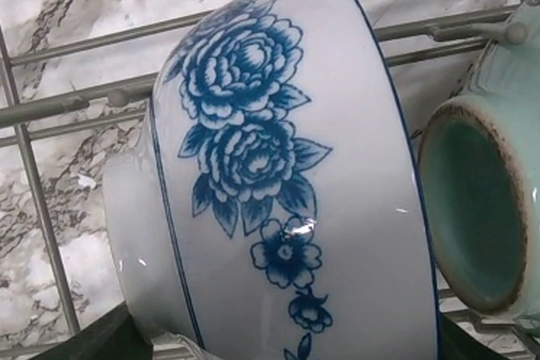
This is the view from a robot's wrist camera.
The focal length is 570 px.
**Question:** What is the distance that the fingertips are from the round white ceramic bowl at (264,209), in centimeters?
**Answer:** 5.4 cm

